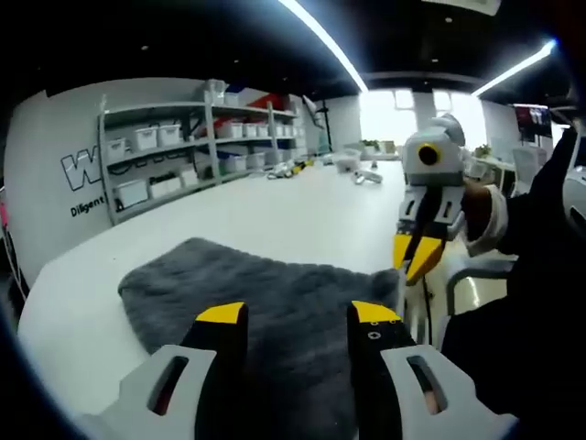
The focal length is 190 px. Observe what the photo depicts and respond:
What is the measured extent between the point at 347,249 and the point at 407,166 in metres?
0.155

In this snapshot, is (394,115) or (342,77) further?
(394,115)

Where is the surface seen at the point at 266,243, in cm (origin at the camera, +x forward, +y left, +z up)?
(35.0, 5.4, -4.4)

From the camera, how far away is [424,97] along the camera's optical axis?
4.094 meters

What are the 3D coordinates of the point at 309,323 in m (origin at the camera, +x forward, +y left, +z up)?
(0.137, -0.010, -0.082)

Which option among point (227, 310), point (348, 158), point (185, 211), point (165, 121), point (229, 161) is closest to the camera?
point (227, 310)

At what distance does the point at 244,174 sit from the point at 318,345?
3239 millimetres

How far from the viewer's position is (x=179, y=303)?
0.530 feet

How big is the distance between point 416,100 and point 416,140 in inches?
254.37

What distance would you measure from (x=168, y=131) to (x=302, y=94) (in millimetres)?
4396

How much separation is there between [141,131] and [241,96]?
272.2 cm

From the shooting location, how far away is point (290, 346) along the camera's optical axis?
0.385ft

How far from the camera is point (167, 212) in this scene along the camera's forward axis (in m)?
0.771

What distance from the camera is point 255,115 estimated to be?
3.490 meters

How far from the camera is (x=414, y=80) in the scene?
3.542 m

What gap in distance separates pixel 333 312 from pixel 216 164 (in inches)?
106.93

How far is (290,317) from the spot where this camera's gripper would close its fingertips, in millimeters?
36

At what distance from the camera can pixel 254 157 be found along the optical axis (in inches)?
130.95

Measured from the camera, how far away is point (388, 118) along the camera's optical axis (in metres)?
4.925

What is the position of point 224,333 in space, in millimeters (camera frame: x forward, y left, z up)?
(74, 33, -52)

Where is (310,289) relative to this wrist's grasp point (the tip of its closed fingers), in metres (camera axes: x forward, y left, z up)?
(0.052, -0.016, -0.016)

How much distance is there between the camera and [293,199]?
0.639 metres

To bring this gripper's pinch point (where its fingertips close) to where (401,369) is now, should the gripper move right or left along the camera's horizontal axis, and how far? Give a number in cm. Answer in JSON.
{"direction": "right", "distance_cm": 4.3}

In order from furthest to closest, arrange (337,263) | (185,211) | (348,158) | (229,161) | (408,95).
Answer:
(408,95) → (229,161) → (348,158) → (185,211) → (337,263)

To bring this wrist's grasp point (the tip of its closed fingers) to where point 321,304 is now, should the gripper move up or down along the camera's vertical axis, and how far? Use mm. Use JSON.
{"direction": "down", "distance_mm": 23}

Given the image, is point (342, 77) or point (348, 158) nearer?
point (348, 158)
